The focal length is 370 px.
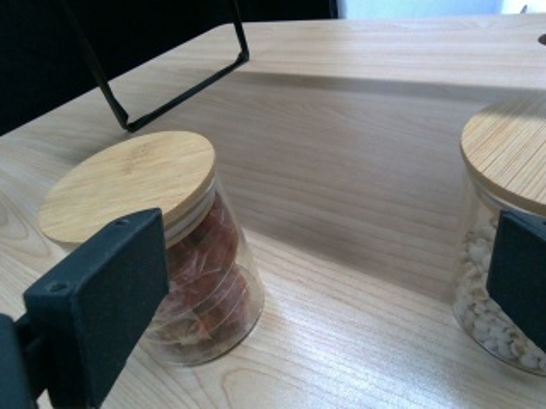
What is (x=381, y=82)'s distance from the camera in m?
0.352

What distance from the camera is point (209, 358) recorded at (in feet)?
0.553

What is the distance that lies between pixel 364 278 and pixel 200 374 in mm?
89

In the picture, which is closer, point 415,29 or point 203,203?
point 203,203

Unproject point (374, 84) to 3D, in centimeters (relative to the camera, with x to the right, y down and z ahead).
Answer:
(9.8, -11.6, 35.3)

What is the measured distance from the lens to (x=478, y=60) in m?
0.341

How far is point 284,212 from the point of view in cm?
23.8

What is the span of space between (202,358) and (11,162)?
0.361 meters

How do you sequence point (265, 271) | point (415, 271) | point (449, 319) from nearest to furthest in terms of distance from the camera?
point (449, 319) → point (415, 271) → point (265, 271)

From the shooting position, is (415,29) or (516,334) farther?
(415,29)

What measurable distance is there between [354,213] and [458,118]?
127mm

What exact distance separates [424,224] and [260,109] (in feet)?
0.712

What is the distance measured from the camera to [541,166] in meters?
0.100

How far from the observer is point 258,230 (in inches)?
9.06

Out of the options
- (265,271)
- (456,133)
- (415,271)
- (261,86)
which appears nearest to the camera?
(415,271)

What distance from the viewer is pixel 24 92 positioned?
1116 mm

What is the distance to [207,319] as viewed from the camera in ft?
0.509

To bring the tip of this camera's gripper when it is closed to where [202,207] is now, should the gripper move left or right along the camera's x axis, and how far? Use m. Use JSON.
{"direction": "left", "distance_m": 0.040}

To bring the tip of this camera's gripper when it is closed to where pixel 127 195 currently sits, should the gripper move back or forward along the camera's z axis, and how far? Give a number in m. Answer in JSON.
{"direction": "forward", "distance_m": 0.022}

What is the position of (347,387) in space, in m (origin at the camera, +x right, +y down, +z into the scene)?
(0.030, 0.073, 0.146)

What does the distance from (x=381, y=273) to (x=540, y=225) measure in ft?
0.350

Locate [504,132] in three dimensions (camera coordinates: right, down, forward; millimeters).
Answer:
(75, -23, 115)

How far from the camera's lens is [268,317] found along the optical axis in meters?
0.180

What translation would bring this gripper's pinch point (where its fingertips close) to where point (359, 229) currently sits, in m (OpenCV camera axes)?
(0.034, 0.006, 0.099)

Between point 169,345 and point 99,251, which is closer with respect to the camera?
point 99,251

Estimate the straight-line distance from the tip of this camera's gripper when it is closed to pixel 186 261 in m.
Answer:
0.054

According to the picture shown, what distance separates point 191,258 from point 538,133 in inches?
4.84
